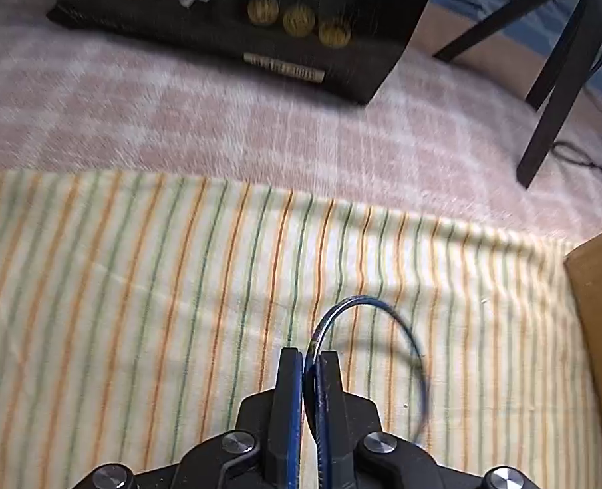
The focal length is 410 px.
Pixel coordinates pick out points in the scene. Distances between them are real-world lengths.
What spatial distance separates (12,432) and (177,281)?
0.294 ft

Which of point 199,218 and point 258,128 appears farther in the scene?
point 258,128

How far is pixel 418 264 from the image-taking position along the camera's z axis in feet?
0.624

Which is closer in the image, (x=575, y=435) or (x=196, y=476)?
(x=196, y=476)

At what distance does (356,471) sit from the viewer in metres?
0.074

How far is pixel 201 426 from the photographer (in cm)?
13.4

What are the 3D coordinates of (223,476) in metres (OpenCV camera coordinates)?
(-0.015, 0.045, 0.070)

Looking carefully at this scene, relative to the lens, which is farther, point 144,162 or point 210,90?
point 210,90

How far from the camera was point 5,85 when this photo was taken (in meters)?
0.174

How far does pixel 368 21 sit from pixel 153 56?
0.399 ft

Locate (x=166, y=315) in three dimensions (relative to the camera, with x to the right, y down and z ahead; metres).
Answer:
(-0.051, 0.027, 0.148)

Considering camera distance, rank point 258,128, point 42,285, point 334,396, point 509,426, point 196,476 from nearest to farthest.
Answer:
point 196,476 → point 334,396 → point 42,285 → point 509,426 → point 258,128

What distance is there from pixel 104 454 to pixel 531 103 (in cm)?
39.7

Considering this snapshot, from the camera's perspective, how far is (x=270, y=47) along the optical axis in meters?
0.206

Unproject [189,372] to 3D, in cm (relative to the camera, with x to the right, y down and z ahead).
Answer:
(-4.1, 4.7, 14.1)

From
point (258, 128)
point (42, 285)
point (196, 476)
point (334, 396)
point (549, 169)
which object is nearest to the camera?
point (196, 476)

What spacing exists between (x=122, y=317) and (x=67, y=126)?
0.342 feet

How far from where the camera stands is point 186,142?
18.9 cm

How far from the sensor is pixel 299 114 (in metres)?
0.217

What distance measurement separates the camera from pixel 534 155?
0.251 meters

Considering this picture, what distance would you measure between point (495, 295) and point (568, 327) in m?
0.060

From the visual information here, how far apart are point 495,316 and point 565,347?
0.189ft

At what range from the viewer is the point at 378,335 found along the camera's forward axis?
0.554ft
